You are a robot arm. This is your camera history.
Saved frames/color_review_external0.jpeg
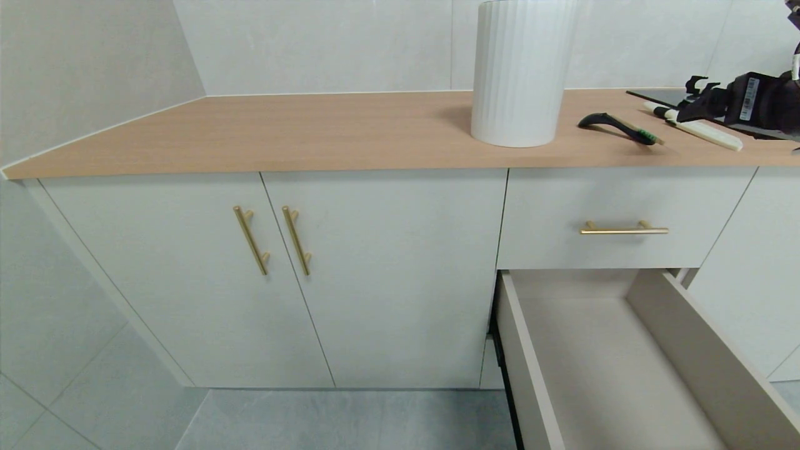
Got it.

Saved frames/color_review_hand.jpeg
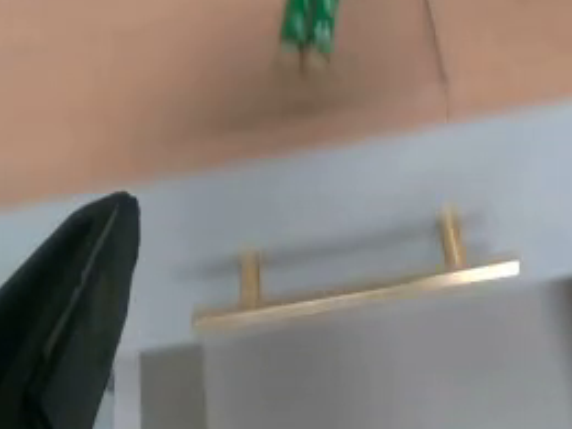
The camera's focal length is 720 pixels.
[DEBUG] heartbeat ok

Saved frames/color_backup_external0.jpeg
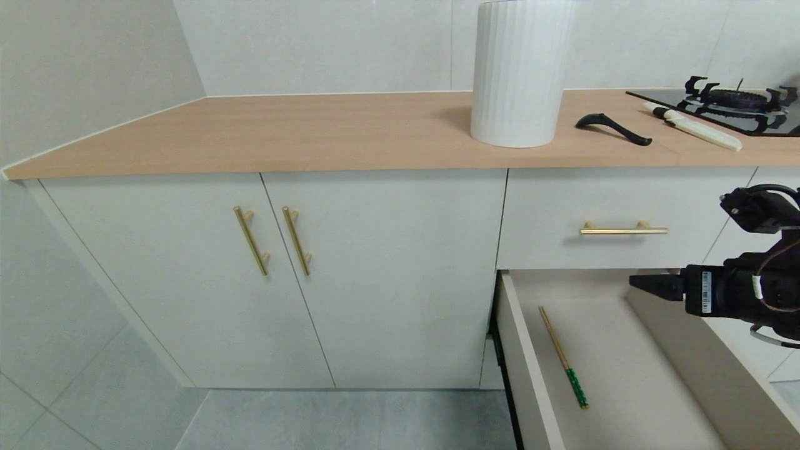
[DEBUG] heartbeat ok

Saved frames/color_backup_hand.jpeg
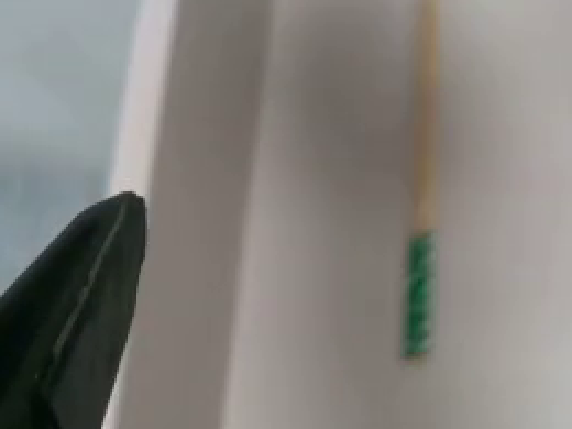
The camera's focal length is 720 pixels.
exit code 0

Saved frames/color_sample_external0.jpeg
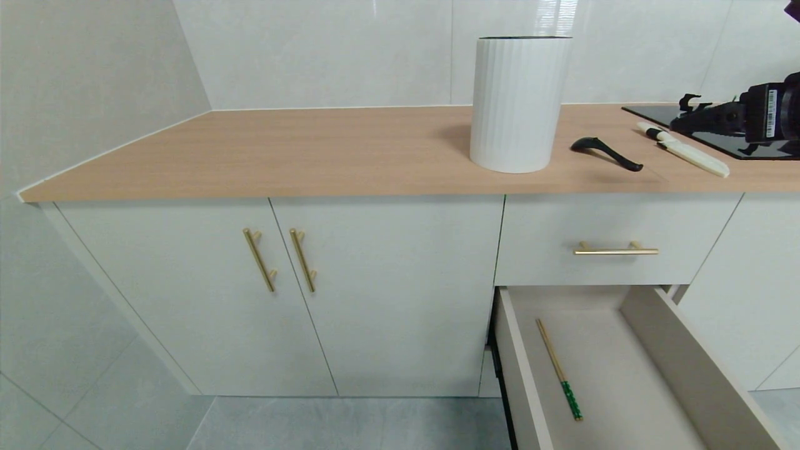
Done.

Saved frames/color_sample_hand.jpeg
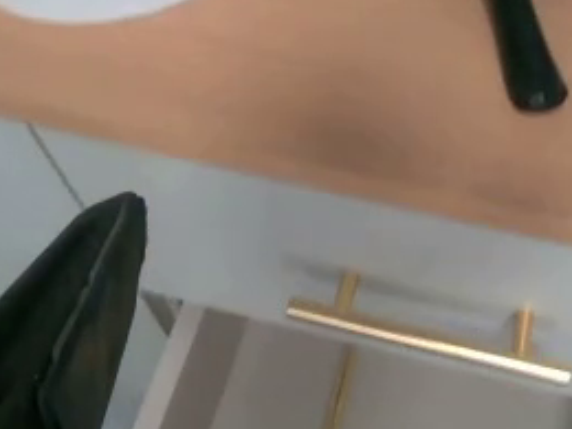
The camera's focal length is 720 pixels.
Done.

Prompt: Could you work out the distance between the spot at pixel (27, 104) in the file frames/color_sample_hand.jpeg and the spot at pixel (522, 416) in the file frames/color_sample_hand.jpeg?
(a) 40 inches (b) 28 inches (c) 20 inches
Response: (c)

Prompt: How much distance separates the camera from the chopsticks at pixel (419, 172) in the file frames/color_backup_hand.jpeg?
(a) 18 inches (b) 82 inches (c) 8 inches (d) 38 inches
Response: (a)

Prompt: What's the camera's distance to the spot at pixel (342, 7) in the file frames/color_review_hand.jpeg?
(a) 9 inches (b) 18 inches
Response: (a)

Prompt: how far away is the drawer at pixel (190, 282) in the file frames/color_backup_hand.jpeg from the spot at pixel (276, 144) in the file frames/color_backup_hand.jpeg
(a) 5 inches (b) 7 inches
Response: (a)

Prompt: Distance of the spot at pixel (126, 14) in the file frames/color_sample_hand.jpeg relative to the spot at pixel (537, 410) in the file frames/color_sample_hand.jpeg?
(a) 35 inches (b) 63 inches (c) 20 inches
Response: (c)

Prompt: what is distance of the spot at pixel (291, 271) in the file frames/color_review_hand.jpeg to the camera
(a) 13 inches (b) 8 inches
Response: (a)

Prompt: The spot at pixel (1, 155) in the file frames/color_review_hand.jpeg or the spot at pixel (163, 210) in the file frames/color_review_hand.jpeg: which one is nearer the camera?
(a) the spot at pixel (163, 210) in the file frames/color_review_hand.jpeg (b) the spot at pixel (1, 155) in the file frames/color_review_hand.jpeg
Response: (b)

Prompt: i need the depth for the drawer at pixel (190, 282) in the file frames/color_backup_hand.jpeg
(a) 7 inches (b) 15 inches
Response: (b)

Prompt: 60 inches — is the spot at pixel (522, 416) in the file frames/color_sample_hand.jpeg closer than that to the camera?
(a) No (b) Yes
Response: (b)

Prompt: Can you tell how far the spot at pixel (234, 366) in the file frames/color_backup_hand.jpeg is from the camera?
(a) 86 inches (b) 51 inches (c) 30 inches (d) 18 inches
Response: (d)

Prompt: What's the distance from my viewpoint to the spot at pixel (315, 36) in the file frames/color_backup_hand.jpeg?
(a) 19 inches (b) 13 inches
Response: (a)

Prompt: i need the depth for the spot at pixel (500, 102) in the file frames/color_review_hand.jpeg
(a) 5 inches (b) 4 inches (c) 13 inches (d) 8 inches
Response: (d)

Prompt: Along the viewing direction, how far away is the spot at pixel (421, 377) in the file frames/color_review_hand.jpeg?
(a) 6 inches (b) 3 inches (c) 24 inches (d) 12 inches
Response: (c)

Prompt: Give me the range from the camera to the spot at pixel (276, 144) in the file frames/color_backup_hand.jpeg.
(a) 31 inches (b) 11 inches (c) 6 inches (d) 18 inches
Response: (d)

